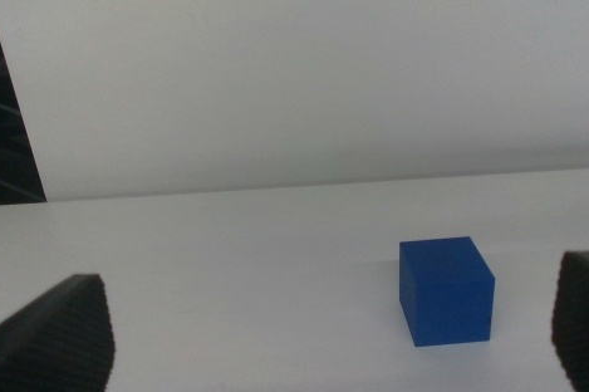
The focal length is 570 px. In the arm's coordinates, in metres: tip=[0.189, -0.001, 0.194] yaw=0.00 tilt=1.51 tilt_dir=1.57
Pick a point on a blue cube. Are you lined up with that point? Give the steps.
Blue cube: pixel (446, 289)
Spot straight below the gripper: below the picture
Error right in the picture ~ 0.078 m
Error up in the picture ~ 0.192 m
Picture right, in the arm's axes = (cos(yaw), sin(yaw)) = (cos(0.00), sin(0.00)) = (1.000, 0.000)
Picture up, in the arm's axes = (-sin(yaw), cos(yaw)) = (0.000, 1.000)
Move = error right * picture right + error up * picture up = 0.078 * (1.000, 0.000) + 0.192 * (0.000, 1.000) = (0.078, 0.192) m
Goal = tip + move = (0.189, -0.001) + (0.078, 0.192) = (0.267, 0.191) m
Distance to move = sqrt(0.078**2 + 0.192**2) = 0.207 m
Lined up (within 0.02 m)? 0.207 >= 0.02, so no
